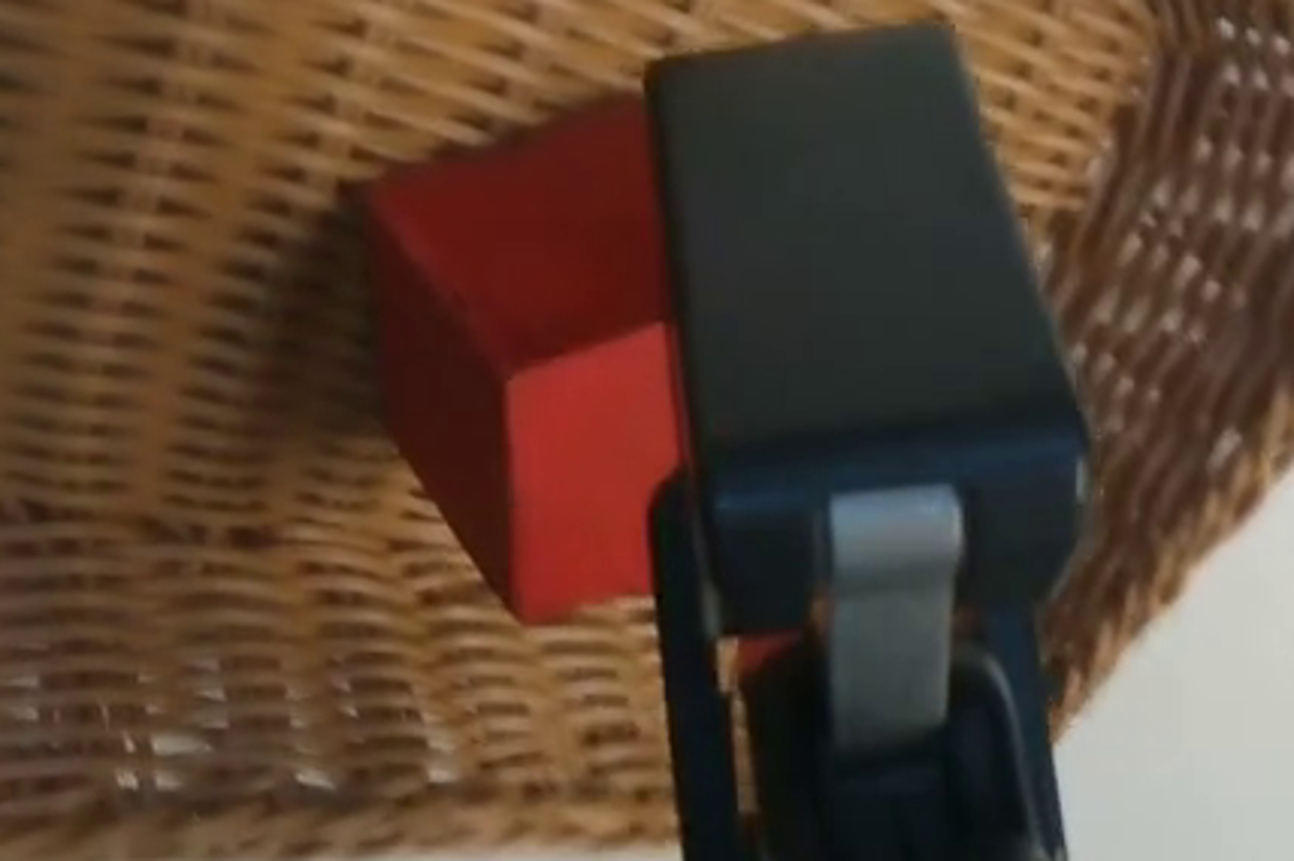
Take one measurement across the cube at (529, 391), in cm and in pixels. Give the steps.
True span ~ 7.0 cm
Edge pixels: (502, 142), (555, 619)
Span in the image = sqrt((555 - 502)**2 + (619 - 142)**2) = 480 px
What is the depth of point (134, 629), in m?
0.288
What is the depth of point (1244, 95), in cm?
31.4
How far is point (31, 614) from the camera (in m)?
0.280
